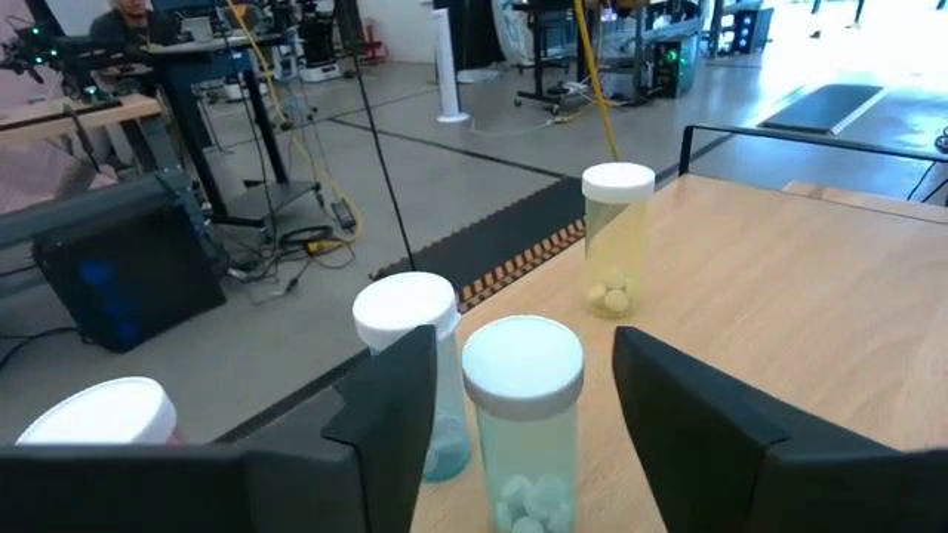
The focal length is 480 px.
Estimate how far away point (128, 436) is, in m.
0.092
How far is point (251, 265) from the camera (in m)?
2.128
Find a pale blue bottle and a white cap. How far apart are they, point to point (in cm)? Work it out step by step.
Pale blue bottle: pixel (522, 422), depth ≈ 9.6 cm
White cap: pixel (95, 418), depth ≈ 9.6 cm
Offset across the image ≈ 8.6 cm
Depth offset = 9.6 − 9.6 = 0.0 cm
Straight-line distance = √(offset across the image² + depth offset²) = √(8.6² + 0.0²) = 8.6 cm
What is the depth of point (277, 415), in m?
1.453
